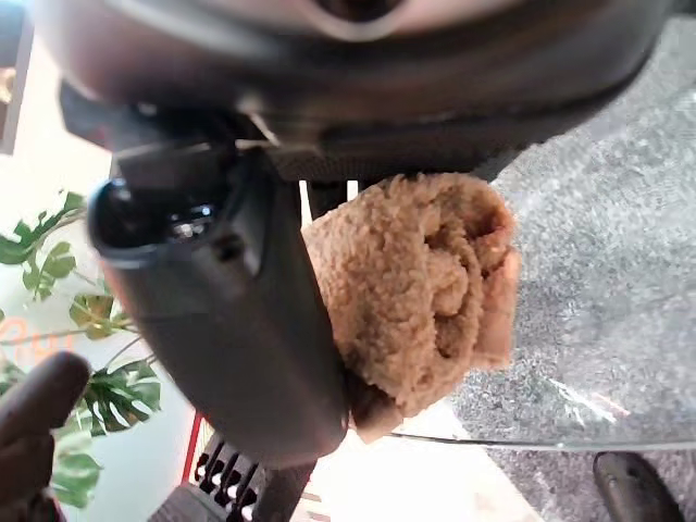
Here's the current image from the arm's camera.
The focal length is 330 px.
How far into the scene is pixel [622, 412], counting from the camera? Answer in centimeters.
39.7cm

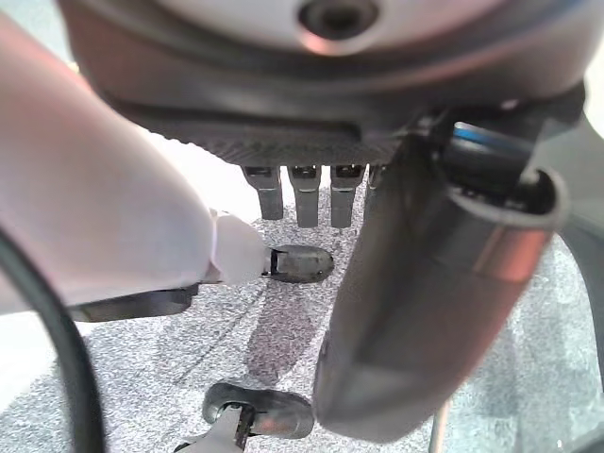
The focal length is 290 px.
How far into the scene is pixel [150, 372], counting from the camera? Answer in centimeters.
50.9cm

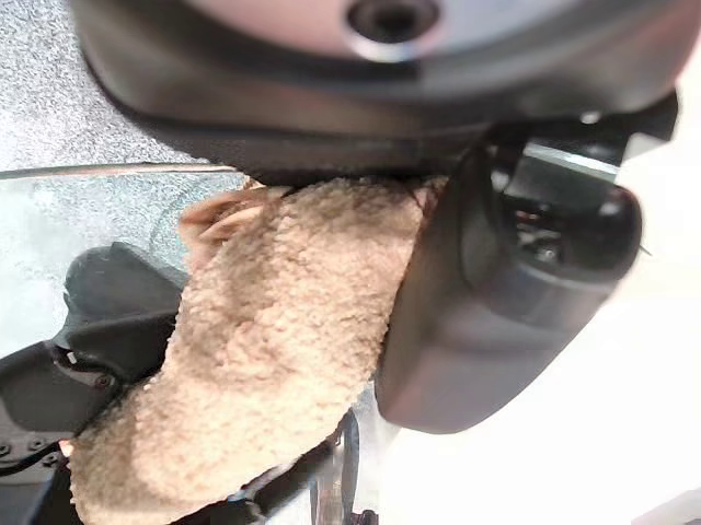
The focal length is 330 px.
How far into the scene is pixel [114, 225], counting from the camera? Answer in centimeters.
59.3cm

